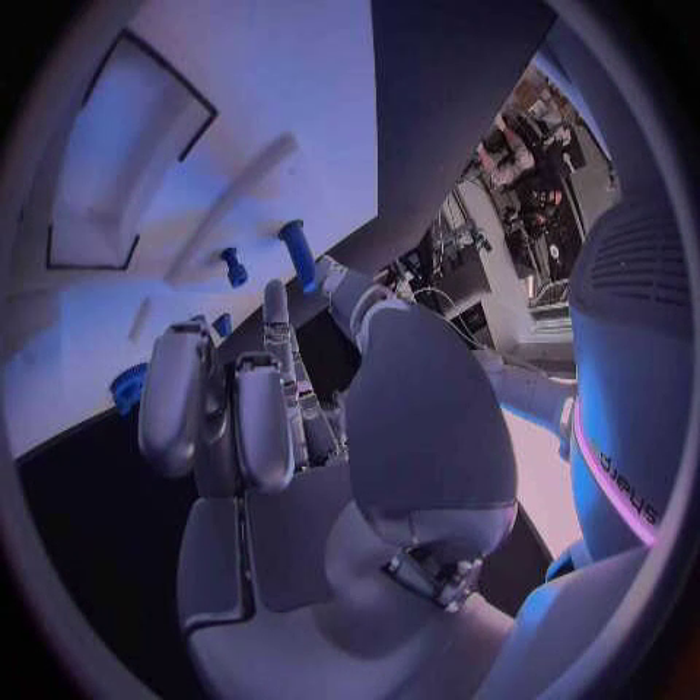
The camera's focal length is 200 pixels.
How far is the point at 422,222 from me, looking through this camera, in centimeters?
37.7 cm
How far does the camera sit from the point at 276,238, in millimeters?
142 mm
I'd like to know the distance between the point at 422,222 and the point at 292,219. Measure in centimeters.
35.2 cm
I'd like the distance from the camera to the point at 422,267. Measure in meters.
0.687 m
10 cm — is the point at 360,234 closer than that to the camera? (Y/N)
N
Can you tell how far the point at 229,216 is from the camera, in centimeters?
9.2 cm
